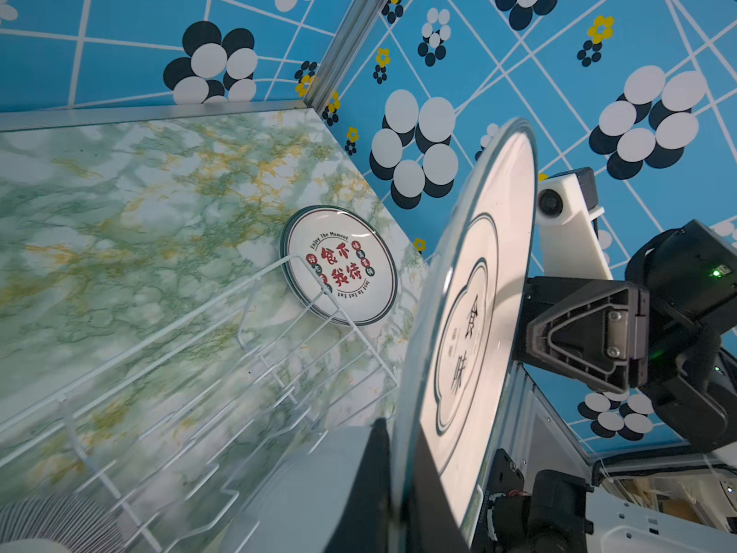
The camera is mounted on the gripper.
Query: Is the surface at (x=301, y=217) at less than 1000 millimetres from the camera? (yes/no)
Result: Yes
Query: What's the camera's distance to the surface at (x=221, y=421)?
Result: 347 millimetres
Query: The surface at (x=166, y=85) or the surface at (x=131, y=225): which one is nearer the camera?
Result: The surface at (x=131, y=225)
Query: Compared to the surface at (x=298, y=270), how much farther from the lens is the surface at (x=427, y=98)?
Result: 127 millimetres
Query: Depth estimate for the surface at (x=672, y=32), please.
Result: 366 millimetres
